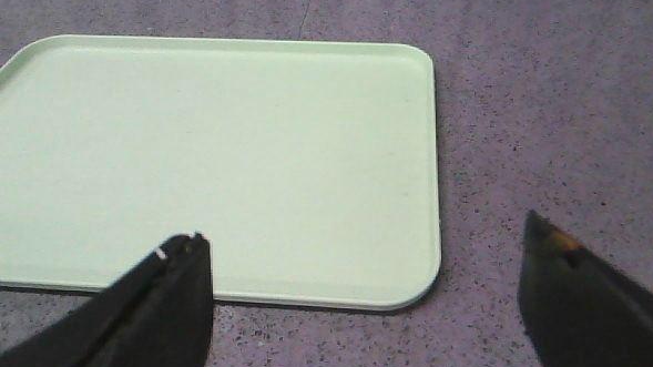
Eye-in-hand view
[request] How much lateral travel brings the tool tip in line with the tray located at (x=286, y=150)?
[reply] Estimate: 5.3 cm to the left.
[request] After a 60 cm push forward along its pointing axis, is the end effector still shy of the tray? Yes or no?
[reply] no
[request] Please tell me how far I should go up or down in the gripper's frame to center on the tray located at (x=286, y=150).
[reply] Move the gripper 9.2 cm down.
